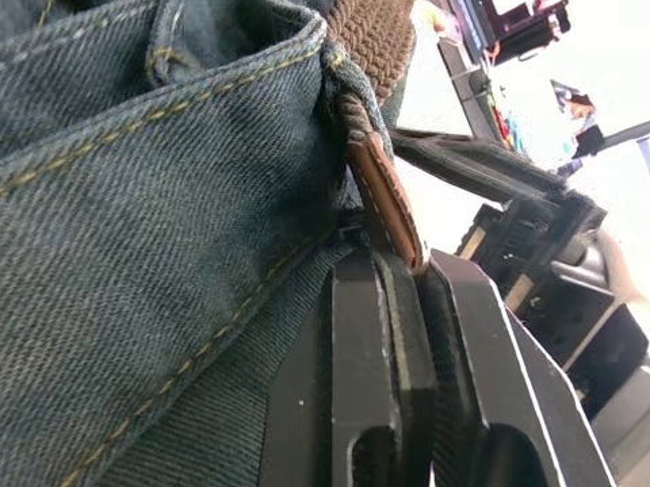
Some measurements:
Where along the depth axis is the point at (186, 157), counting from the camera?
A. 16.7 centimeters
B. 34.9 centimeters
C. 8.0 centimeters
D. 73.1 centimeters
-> C. 8.0 centimeters
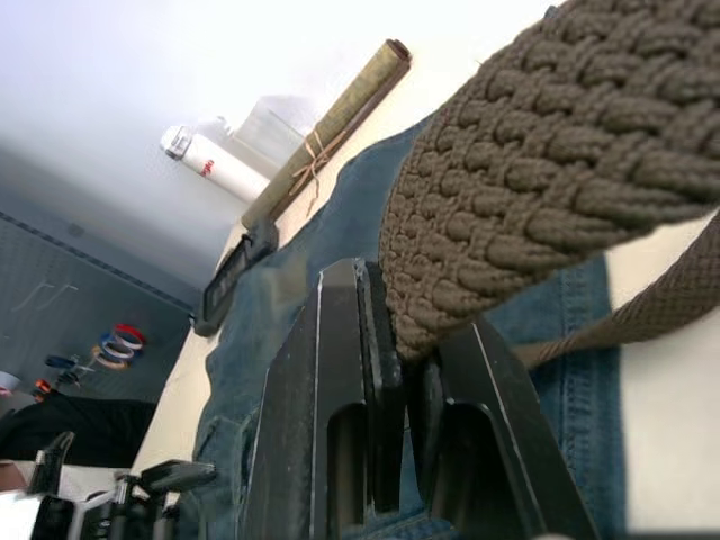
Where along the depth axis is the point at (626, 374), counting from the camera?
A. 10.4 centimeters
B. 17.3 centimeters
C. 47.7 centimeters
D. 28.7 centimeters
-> B. 17.3 centimeters
